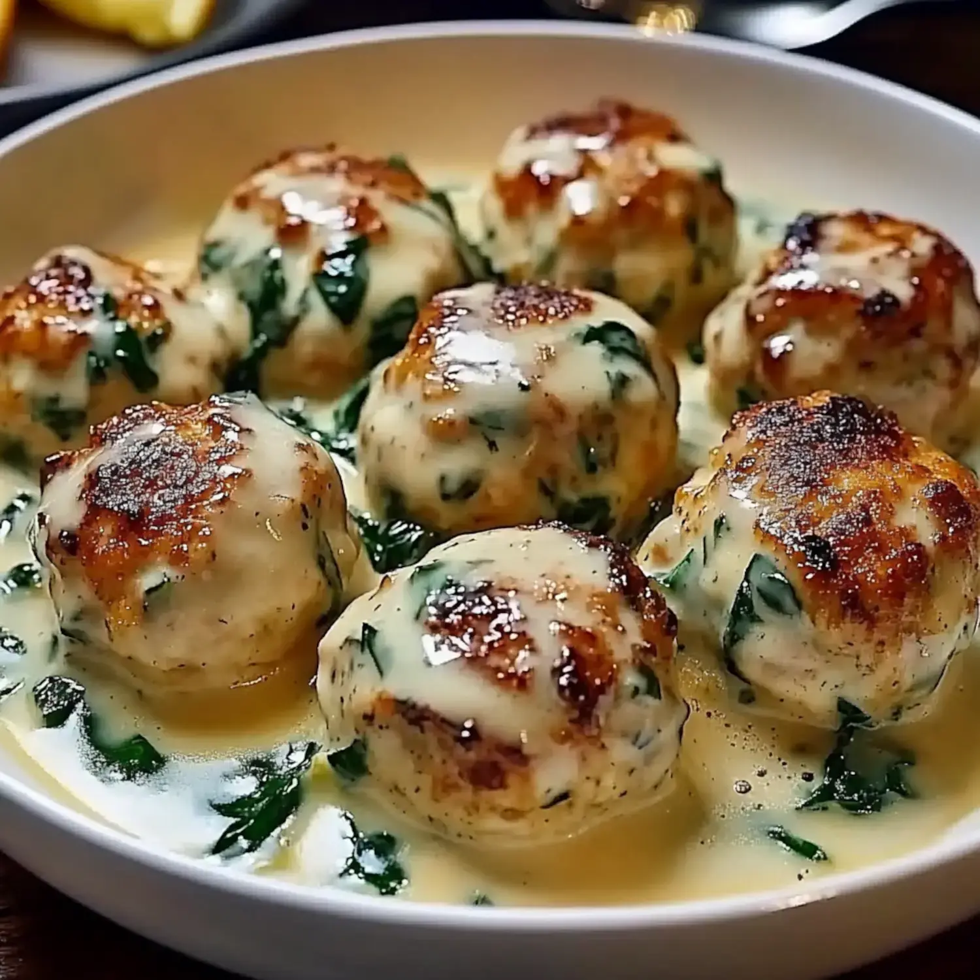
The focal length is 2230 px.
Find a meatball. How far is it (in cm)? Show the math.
Pixel: (506, 686)
Opposite edges: (321, 703), (670, 674)
Span in the image = √((670 - 321)² + (703 - 674)²) = 350 px
Real span ≈ 4.2 cm
Distance = focal length · real span / span in the image = 2230 · 4.2 / 350 = 26.8 cm
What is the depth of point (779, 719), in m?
0.286
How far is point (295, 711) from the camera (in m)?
0.287
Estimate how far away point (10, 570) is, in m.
0.306
